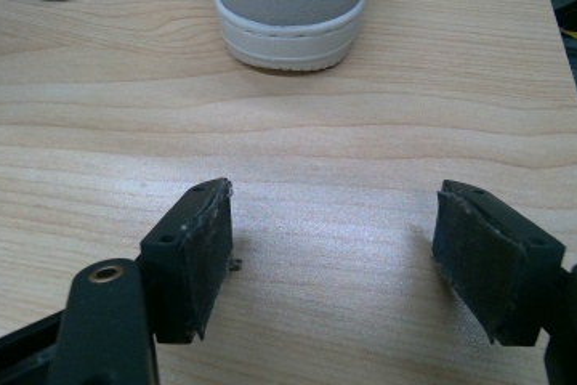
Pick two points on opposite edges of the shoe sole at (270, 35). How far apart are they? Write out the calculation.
Real size ~ 5.1 cm
Edges: (223, 35), (355, 35)
Size in the image = 355 - 223 = 132 px
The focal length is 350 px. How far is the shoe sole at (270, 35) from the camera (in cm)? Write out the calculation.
Distance from the camera = focal length * real size / size in the image = 350 * 5.1 / 132 = 13.5 cm
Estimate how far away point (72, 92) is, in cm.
13.7
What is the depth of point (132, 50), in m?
0.149
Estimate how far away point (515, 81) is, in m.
0.142
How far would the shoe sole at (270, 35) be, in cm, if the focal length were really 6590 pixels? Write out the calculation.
Distance from the camera = focal length * real size / size in the image = 6590 * 5.1 / 132 = 254.6 cm
